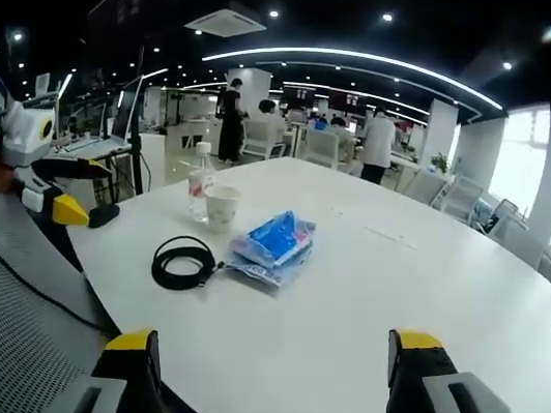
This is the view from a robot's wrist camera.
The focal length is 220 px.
- the white paper cup grasp width: 59 mm
- approx. length of the white paper cup: 97 mm
